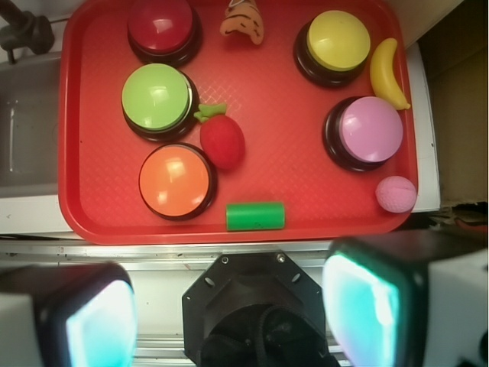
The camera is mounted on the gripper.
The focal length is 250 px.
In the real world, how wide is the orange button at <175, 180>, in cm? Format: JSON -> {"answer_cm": 8.3}
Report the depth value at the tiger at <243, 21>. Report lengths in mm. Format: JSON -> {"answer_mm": 262}
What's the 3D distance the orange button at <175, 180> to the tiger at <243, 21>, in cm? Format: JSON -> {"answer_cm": 18.5}
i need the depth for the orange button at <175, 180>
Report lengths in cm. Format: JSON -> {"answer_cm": 26.3}
